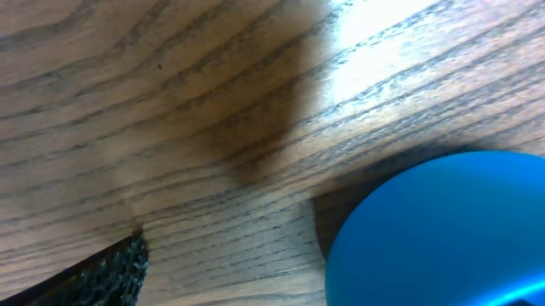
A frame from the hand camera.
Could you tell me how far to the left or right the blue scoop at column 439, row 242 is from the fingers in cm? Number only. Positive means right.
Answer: 3.3
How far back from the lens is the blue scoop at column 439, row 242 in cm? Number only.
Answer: 5.4
